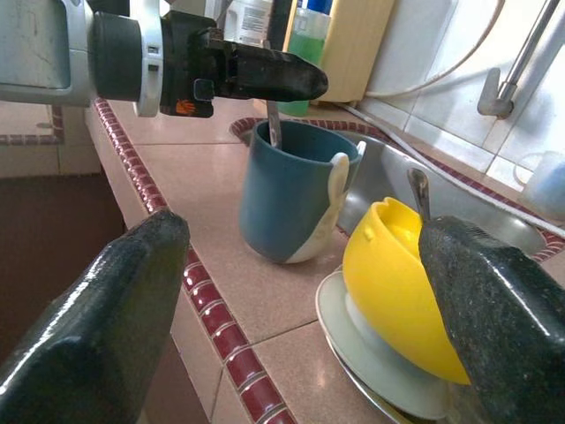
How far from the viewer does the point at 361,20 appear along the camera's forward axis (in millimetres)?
685

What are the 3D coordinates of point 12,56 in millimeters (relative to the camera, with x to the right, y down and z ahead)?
(-136, -75, 178)

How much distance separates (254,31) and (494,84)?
1.950ft

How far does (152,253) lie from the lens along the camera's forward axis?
7.4cm

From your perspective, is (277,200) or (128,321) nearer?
(128,321)

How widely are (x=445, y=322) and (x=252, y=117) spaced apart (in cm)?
55.3

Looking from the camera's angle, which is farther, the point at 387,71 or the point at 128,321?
the point at 387,71

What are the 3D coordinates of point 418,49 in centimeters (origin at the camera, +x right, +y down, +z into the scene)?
(27.3, -31.4, 71.0)

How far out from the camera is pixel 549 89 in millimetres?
546

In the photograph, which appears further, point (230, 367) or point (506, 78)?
point (506, 78)

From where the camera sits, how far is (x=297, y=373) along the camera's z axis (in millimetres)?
208

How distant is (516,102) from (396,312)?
58.0 cm

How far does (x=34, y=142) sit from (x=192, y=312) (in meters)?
0.536

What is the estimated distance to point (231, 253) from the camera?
28.6cm

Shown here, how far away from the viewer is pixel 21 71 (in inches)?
7.12

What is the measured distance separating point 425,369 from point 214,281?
15.0 centimetres

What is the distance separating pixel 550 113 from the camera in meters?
0.549

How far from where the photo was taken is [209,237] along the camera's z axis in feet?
0.981

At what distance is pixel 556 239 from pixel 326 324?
1.401 ft

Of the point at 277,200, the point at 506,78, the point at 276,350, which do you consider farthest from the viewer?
the point at 506,78

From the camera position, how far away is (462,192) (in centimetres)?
57.8

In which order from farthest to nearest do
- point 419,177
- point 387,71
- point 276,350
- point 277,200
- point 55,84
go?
point 387,71 → point 419,177 → point 277,200 → point 276,350 → point 55,84

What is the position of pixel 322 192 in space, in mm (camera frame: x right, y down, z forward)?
(27, -10, 242)
